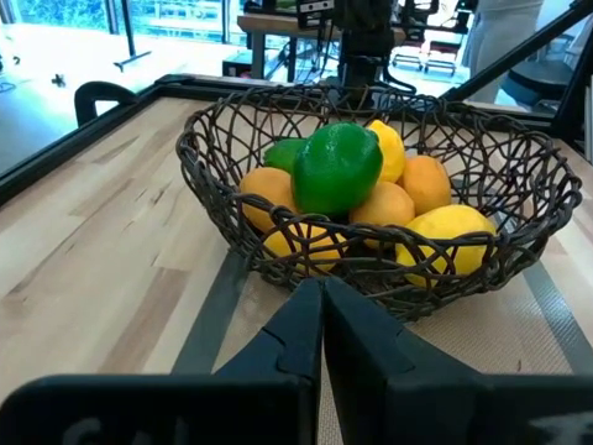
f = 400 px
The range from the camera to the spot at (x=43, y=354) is 262 mm.
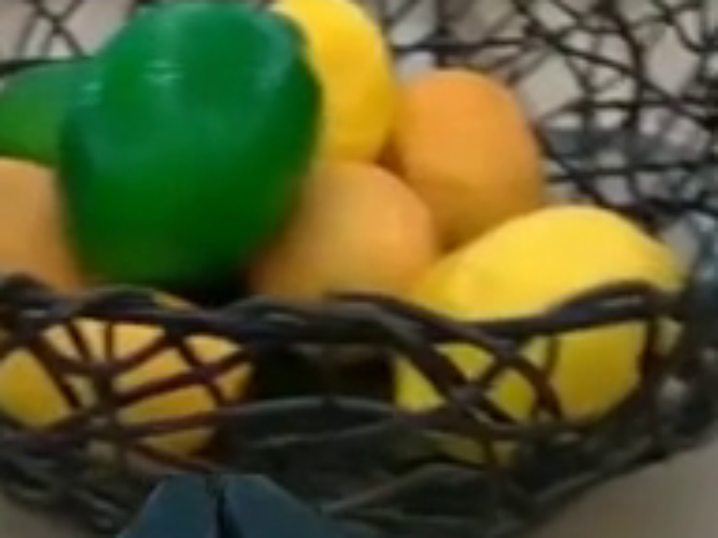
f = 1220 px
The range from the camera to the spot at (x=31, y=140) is 392 mm.
